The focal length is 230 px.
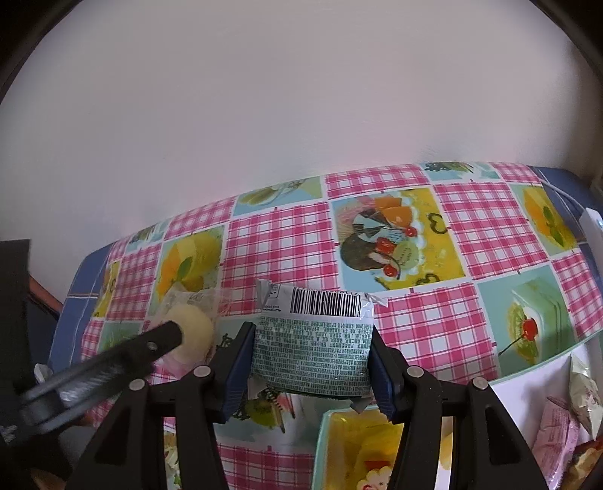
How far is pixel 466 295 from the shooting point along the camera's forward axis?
0.543 feet

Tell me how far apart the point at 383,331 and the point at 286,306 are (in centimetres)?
10.2

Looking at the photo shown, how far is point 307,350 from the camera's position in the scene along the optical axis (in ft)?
0.318

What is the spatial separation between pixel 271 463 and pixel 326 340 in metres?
0.129

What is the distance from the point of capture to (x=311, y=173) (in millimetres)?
282

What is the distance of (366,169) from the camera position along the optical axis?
0.881ft

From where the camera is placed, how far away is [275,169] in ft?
0.913

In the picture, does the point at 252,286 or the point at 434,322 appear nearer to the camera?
the point at 434,322

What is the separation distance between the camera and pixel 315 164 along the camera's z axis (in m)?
0.271

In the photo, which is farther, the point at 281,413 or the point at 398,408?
the point at 281,413

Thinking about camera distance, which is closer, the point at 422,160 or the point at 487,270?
the point at 487,270

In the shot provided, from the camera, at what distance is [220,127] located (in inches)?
9.05

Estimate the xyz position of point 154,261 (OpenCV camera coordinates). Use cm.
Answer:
(-22.3, -0.6, 29.1)

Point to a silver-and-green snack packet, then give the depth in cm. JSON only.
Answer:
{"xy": [312, 339], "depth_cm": 9.8}

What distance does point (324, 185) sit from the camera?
0.885 feet

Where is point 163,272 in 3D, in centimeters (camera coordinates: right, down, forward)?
(-19.2, 1.0, 27.3)

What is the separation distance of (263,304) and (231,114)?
23.2cm

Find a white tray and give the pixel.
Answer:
(527, 380)

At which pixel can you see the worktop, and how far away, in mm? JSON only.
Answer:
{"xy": [286, 241], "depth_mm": 242}

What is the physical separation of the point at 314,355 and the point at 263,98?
0.832 ft
